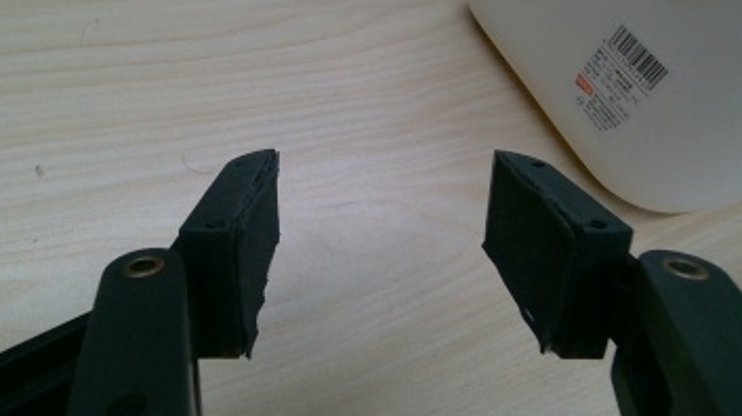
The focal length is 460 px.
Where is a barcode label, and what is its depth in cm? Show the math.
Location: (627, 45)
Endpoints: (615, 34), (659, 82)
Span in the image = √((659 - 615)² + (82 - 34)²) = 65 px
Real span ≈ 2.3 cm
Depth = focal length · real span / span in the image = 460 · 2.3 / 65 = 16.3 cm
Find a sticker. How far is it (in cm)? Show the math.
Location: (621, 76)
Endpoints: (584, 112), (646, 50)
Span in the image = √((646 - 584)² + (112 - 50)²) = 88 px
Real span ≈ 3.4 cm
Depth = focal length · real span / span in the image = 460 · 3.4 / 88 = 17.8 cm
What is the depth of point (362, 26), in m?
0.244
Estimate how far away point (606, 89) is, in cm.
17.3
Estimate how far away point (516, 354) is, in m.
0.154
